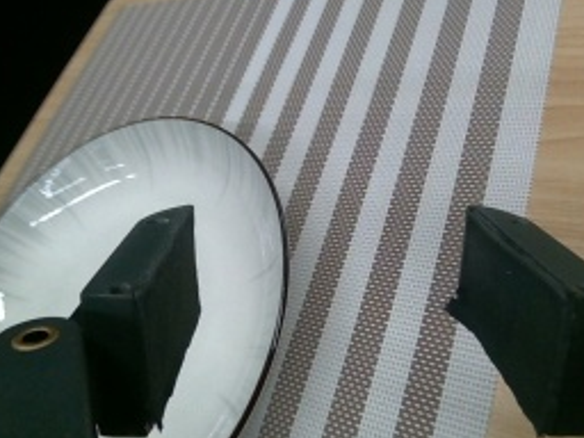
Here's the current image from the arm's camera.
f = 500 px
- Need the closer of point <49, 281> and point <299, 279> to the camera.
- Point <299, 279>
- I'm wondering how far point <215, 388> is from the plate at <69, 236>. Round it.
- Approx. 5 in
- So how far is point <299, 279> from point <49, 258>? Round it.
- Approx. 6 in
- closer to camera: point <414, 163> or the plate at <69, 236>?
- Point <414, 163>
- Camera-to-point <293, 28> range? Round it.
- Approx. 11 in
